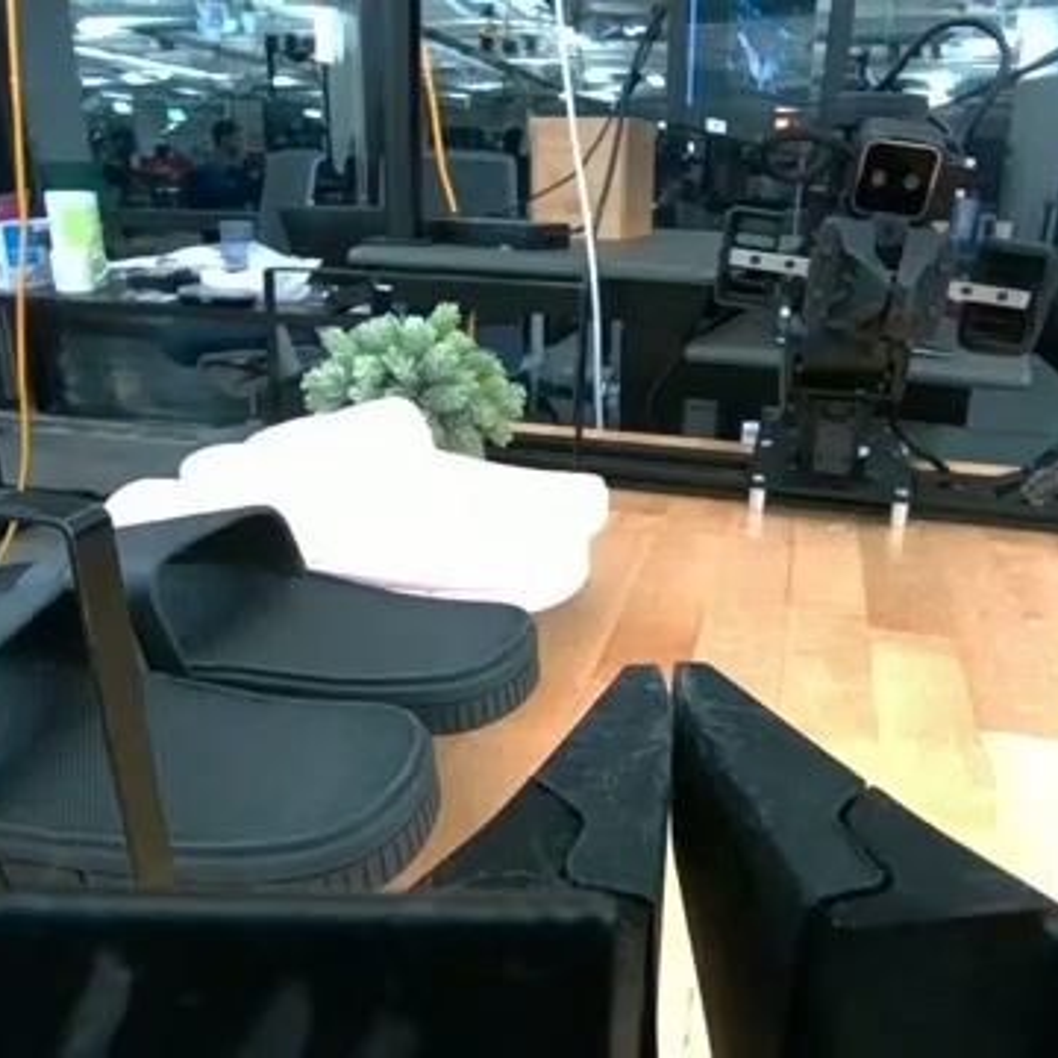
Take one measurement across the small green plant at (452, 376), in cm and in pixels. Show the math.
Real size ≈ 14.7 cm
Opposite edges: (322, 339), (525, 398)
Size in the image = √((525 − 322)² + (398 − 339)²) = 211 px
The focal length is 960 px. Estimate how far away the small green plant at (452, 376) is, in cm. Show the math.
Depth = focal length × real size ÷ size in the image = 960 × 14.7 ÷ 211 = 66.9 cm
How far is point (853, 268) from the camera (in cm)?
52.5
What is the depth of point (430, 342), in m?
0.642
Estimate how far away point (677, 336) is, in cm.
106.4
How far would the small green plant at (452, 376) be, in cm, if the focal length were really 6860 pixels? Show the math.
Depth = focal length × real size ÷ size in the image = 6860 × 14.7 ÷ 211 = 477.9 cm
